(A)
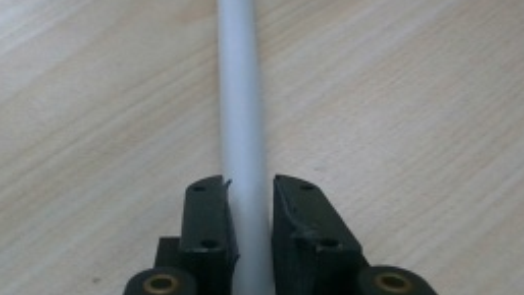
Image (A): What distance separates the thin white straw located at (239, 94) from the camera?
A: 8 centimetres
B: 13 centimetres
B
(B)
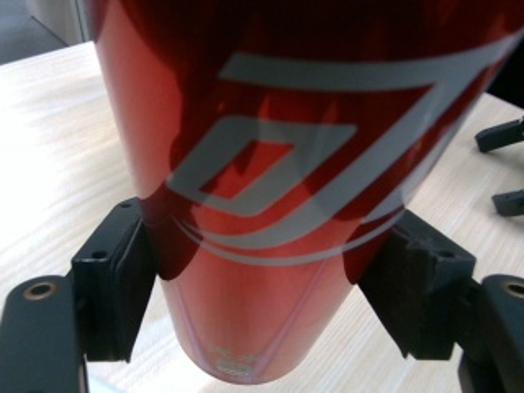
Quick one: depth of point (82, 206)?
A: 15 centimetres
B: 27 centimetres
B
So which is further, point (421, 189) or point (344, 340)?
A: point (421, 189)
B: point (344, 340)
A
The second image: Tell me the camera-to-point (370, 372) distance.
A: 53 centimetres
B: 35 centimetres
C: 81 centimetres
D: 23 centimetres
D
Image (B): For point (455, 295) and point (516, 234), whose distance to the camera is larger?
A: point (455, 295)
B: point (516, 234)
B
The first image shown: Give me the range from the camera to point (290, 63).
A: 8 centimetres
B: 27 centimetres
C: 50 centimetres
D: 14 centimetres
D
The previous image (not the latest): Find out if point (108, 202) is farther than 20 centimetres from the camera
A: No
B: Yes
A
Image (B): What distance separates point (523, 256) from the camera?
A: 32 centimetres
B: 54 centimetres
A
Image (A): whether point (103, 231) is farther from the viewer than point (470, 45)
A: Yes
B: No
B
